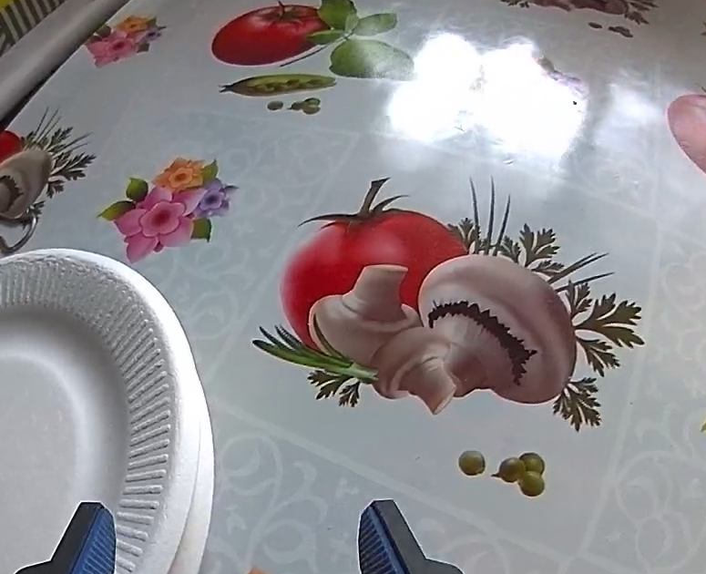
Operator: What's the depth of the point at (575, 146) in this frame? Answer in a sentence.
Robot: The point at (575, 146) appears at a camera distance of 8.6 inches.
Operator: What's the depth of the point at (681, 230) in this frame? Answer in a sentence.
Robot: The point at (681, 230) lies at roughly 7.5 inches from the camera.
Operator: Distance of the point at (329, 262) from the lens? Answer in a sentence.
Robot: The estimated depth of the point at (329, 262) from the camera is 7.8 inches.
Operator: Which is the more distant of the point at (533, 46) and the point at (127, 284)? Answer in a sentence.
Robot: Looking at the point at (533, 46) and the point at (127, 284), the one further back is the point at (533, 46).
